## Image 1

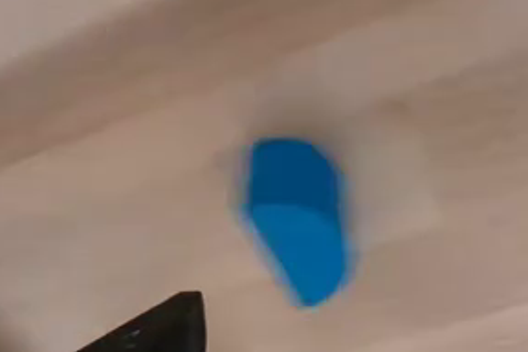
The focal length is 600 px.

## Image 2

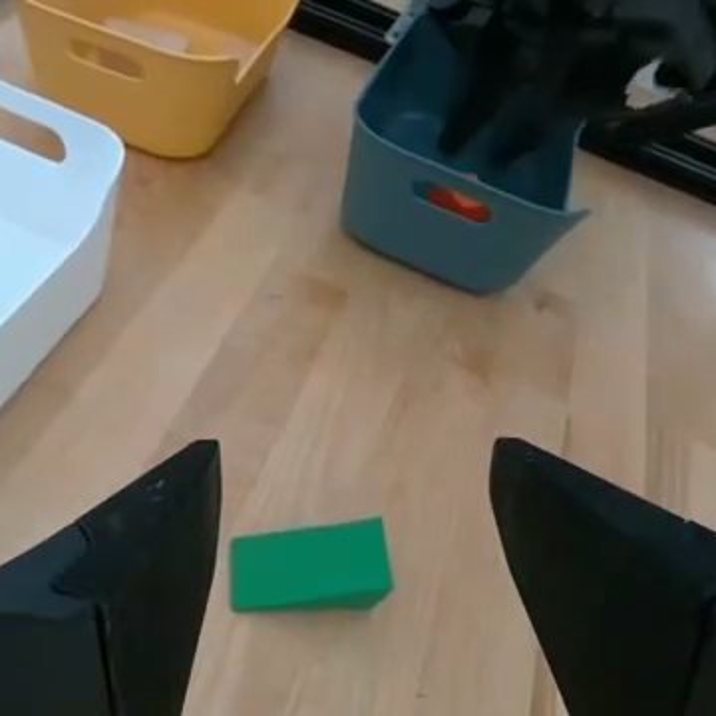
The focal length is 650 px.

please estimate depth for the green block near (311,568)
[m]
Somewhere near 0.258 m.

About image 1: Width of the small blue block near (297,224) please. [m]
That'd be about 0.025 m.

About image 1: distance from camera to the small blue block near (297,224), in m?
Maybe 0.154 m.

